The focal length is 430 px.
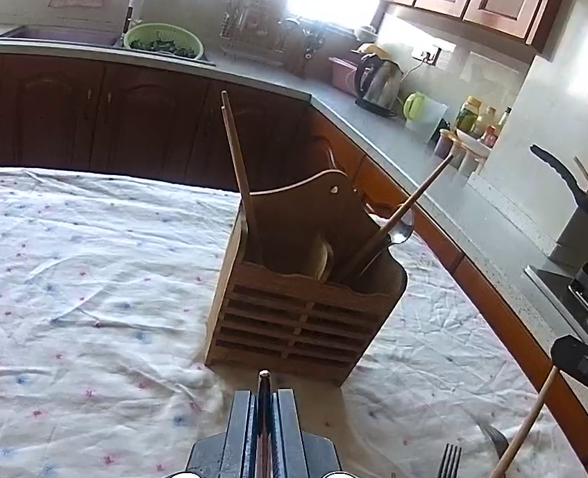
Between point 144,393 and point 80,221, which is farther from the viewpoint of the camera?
point 80,221

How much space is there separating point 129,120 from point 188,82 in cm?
23.6

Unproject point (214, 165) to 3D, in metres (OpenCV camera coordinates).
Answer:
(-0.285, -0.272, 1.526)

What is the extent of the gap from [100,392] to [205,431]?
3.62 inches

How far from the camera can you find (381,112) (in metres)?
1.633

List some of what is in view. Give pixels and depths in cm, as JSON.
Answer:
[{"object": "wooden utensil holder", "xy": [307, 310], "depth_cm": 35.3}]

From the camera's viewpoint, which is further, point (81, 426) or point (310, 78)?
point (310, 78)

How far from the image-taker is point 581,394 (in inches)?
19.72

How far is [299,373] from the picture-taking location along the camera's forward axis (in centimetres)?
39.8

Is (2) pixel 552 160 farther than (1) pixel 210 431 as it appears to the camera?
Yes

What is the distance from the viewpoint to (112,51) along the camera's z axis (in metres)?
1.193

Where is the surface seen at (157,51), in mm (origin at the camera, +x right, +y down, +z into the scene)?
(-494, -725, 1460)

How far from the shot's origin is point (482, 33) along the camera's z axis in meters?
1.214

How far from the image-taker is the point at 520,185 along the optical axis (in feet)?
3.367

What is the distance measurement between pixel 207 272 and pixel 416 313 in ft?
0.959

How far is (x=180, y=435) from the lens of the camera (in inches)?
11.68

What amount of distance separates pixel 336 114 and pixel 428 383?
3.357ft

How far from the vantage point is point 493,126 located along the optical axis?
4.268 ft
